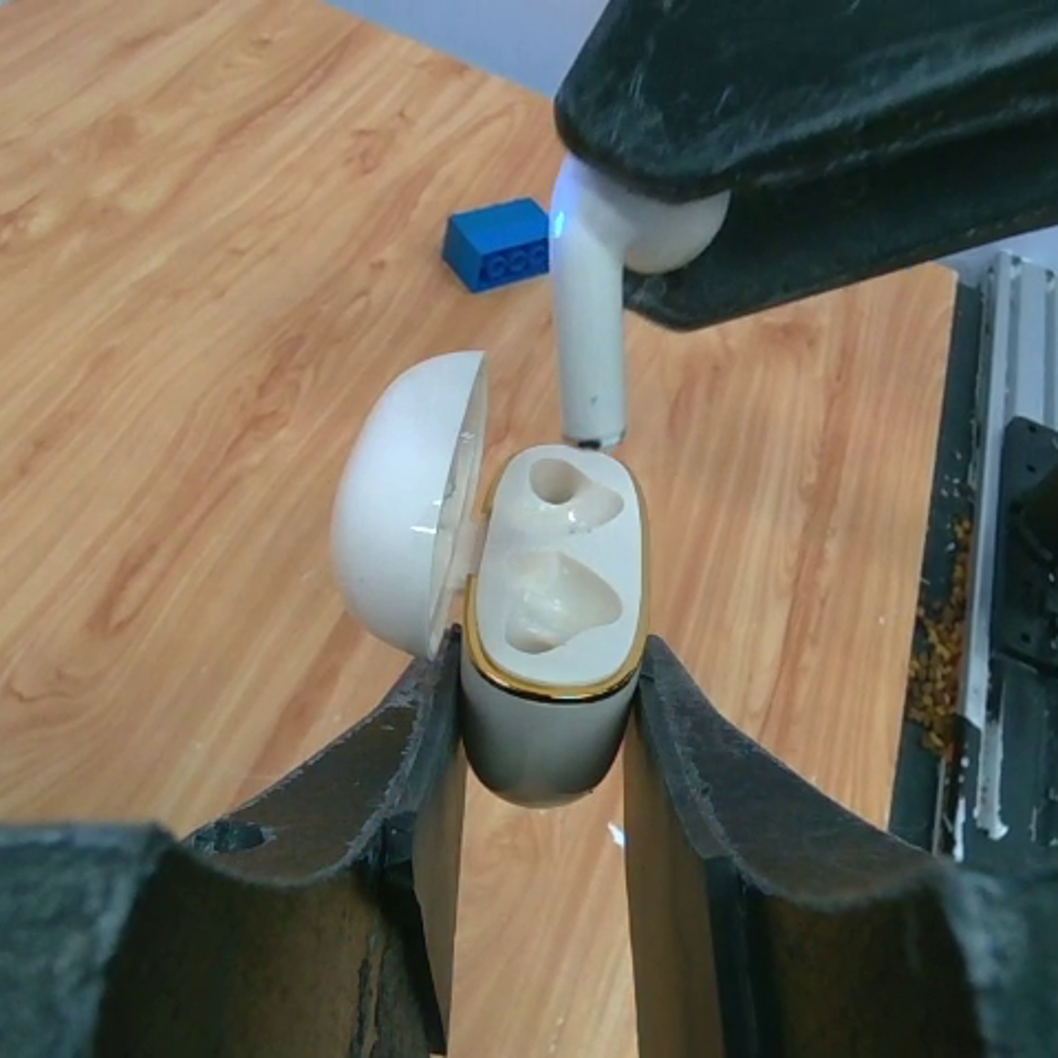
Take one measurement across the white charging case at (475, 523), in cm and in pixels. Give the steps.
Actual size ~ 4.8 cm
Edge pixels: (379, 399), (625, 716)
Size in pixels = sqrt((625 - 379)**2 + (716 - 399)**2) = 401 px
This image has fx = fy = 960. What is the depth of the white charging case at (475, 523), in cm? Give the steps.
Depth = focal length * actual size / size in pixels = 960 * 4.8 / 401 = 11.5 cm
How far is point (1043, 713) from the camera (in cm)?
50.6
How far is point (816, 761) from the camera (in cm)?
45.7
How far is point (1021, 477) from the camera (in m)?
0.603
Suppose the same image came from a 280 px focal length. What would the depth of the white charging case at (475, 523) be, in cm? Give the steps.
Depth = focal length * actual size / size in pixels = 280 * 4.8 / 401 = 3.4 cm
